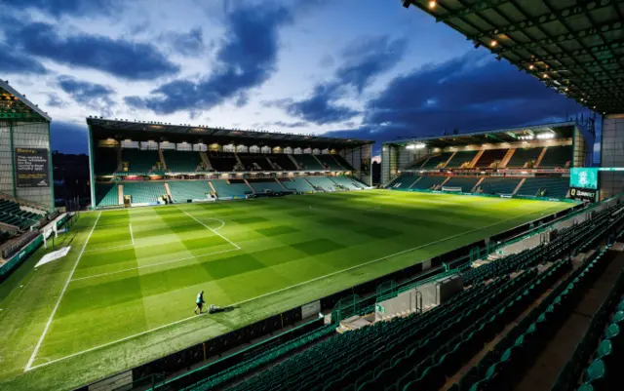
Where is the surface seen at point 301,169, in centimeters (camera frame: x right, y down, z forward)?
(-246, -633, 6588)

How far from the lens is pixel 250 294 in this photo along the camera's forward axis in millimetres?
12789

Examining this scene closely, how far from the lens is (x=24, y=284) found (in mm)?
14250

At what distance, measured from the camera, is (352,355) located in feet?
19.1

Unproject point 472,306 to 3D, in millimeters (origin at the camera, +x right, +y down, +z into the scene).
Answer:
(3904, 2706, 6672)

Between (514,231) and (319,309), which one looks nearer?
(319,309)

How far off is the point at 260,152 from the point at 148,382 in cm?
6097

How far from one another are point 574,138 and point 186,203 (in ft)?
209

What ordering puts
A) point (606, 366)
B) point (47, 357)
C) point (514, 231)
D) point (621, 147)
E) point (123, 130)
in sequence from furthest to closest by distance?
point (123, 130) → point (621, 147) → point (514, 231) → point (47, 357) → point (606, 366)

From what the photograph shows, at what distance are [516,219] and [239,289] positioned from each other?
2787 centimetres

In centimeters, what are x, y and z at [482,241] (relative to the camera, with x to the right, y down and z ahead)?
(1143, 308, 1841)

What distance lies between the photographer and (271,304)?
11906mm

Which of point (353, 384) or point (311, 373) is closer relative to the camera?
point (353, 384)

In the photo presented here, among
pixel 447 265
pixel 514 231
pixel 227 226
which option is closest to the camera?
pixel 447 265

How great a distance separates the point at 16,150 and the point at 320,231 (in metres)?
30.6

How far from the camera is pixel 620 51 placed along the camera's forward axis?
1464 cm

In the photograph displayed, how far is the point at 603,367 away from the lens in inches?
99.2

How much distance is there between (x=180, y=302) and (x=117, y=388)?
220 inches

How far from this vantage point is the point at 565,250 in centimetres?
1082

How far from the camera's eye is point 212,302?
1222 centimetres

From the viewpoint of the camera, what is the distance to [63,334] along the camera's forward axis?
10039 mm

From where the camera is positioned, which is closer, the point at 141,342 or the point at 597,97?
the point at 141,342

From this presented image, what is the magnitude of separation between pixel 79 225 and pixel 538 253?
3686 centimetres
